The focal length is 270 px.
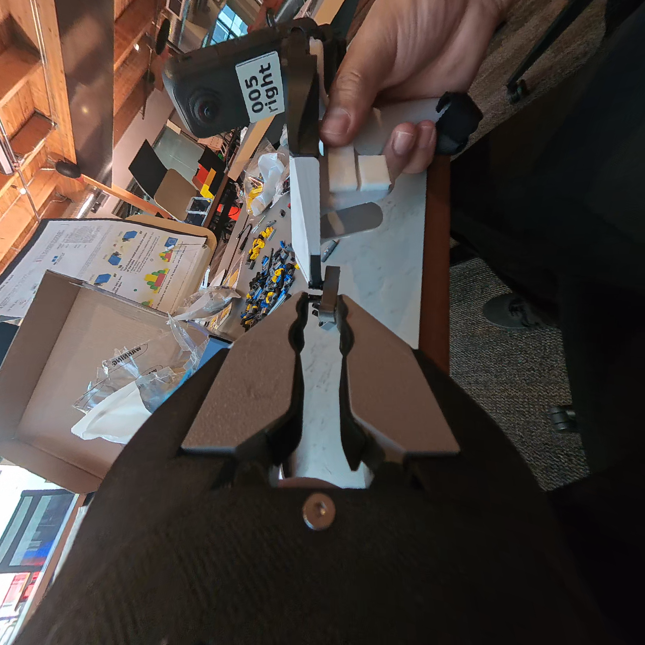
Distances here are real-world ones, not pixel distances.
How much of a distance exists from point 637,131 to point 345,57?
0.19 m

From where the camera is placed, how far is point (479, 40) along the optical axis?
15.5cm

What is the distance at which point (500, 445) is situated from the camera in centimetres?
6.5

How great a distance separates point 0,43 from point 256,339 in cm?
655.2

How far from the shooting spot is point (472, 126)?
17.8 centimetres

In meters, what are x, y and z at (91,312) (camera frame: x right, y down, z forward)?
(-0.439, -0.019, 0.515)

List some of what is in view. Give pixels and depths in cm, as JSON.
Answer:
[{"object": "cardboard box", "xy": [52, 366], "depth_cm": 50.5}, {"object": "grey table", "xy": [383, 265], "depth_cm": 20.1}]

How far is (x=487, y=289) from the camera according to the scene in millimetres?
846

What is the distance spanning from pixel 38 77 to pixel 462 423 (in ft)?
22.87

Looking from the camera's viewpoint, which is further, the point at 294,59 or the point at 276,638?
the point at 294,59

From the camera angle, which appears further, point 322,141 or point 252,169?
point 252,169

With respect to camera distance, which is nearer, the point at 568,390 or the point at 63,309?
the point at 63,309

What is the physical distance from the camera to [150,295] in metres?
0.61

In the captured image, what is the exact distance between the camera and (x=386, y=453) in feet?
0.21

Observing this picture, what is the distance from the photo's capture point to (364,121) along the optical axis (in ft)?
0.50

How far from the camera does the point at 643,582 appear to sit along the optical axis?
127 mm

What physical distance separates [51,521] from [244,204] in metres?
2.59

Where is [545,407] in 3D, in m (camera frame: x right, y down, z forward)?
(0.523, 0.199, 0.634)
